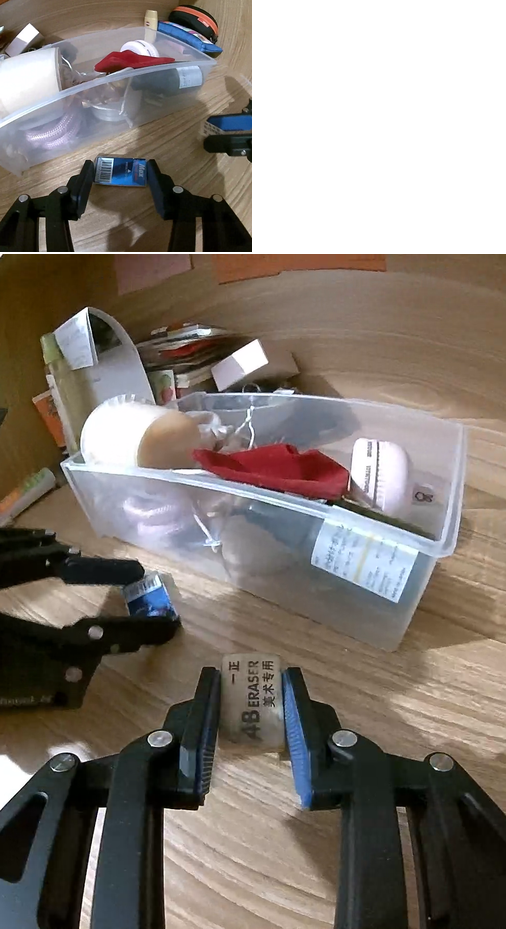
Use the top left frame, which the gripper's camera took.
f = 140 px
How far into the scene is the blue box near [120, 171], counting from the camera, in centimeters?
11.9cm
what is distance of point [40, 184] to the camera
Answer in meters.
0.113m
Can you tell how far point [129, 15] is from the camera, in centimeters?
29.4cm
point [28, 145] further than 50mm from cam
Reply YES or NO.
YES
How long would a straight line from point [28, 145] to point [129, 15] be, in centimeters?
39.1cm
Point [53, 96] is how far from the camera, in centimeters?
8.0cm
